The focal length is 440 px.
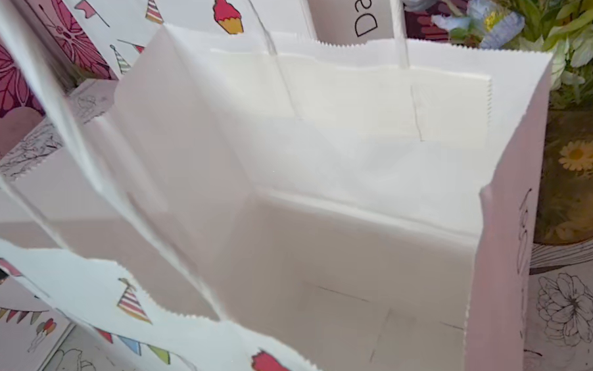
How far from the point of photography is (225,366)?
0.165 m

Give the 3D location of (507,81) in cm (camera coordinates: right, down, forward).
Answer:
(9.0, -4.2, 17.6)

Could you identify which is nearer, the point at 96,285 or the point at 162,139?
the point at 96,285

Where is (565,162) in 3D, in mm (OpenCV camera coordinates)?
(212, -18, 316)

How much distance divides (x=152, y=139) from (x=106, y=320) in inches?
3.81

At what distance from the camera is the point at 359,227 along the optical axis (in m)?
0.305

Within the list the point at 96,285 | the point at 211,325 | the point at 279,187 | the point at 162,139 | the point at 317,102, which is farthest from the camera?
the point at 279,187

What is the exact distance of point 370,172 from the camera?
0.259 meters

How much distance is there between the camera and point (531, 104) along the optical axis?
0.509 ft

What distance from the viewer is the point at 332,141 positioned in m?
0.257

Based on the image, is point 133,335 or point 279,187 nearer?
point 133,335

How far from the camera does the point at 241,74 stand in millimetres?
257

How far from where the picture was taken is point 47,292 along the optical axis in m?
0.211

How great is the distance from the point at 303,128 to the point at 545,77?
0.444 ft

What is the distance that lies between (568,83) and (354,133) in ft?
0.624

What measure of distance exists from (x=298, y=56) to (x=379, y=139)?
0.057 meters

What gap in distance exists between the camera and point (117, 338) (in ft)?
0.696

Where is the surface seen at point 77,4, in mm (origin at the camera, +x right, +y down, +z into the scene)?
(-158, -126, 379)

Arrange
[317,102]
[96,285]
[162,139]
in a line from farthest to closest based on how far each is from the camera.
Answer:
[162,139], [317,102], [96,285]

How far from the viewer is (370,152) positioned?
24.7 cm

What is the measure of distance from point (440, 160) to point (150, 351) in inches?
6.29

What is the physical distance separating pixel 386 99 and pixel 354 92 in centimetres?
1.7

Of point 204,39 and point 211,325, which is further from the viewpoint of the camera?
point 204,39
